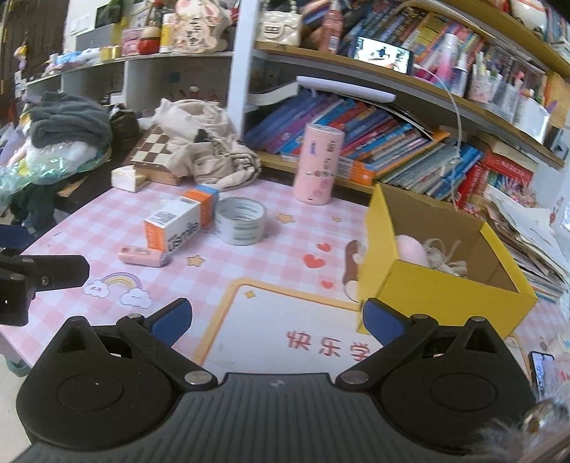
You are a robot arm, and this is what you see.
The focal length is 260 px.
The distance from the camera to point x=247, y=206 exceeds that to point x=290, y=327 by 6.3 inches.
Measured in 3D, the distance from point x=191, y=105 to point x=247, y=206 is 12.4 inches.
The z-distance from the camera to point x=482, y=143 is 22.0 inches.
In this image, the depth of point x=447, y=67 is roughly 16.9 inches.
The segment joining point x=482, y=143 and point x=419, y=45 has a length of 13.2 inches.
